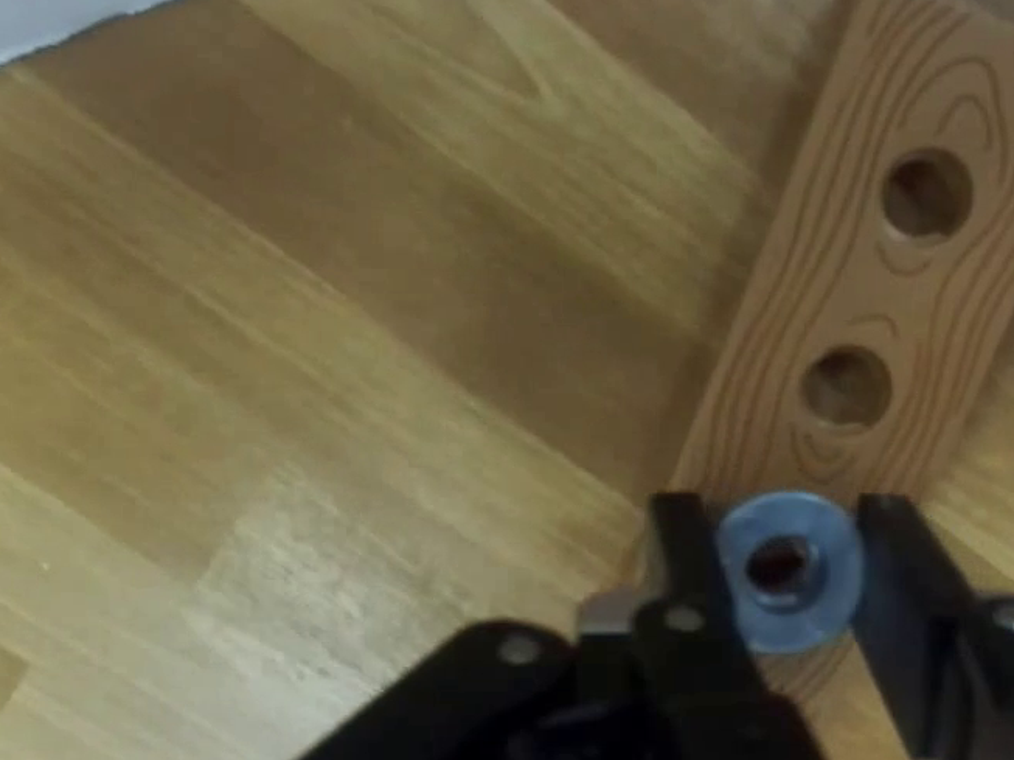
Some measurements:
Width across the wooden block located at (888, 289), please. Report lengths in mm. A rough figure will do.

The width across the wooden block located at (888, 289) works out to 40 millimeters.

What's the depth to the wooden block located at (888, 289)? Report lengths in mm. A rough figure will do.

The z-distance from the camera to the wooden block located at (888, 289) is 173 millimeters.

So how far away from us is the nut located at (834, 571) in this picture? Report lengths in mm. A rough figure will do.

As far as I can tell, the nut located at (834, 571) is 171 millimeters from the camera.

